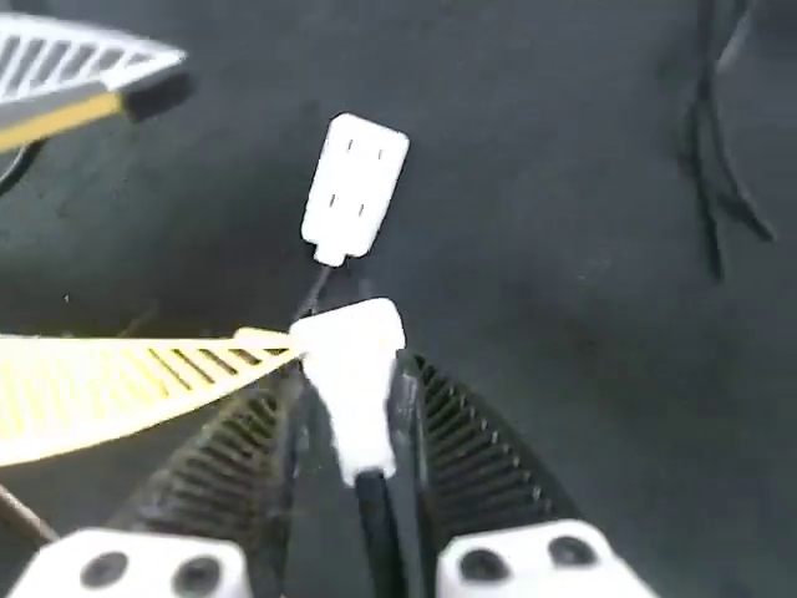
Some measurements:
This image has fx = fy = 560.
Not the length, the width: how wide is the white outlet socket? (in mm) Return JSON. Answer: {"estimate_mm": 32}
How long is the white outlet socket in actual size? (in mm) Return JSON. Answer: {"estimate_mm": 60}
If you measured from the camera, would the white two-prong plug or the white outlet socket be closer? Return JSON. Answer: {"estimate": "white two-prong plug"}
